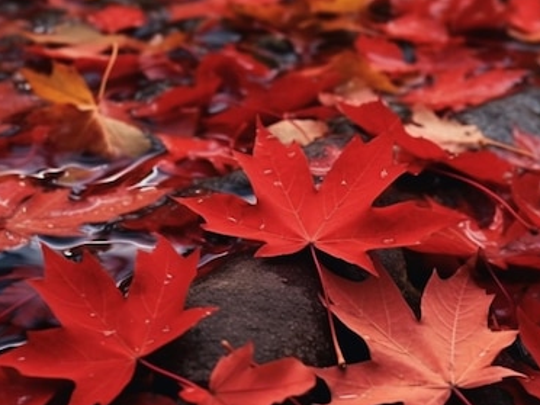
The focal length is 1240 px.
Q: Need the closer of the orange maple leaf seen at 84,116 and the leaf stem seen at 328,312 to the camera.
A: The leaf stem is in front.
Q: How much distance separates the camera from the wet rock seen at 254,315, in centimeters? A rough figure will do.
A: Maybe 46 centimeters.
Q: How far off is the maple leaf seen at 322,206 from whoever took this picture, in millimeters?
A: The maple leaf seen at 322,206 sits about 477 millimeters away.
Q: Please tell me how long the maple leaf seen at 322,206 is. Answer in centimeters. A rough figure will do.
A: close to 10 centimeters
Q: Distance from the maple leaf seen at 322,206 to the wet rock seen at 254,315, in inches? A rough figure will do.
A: They're about 2 inches apart.
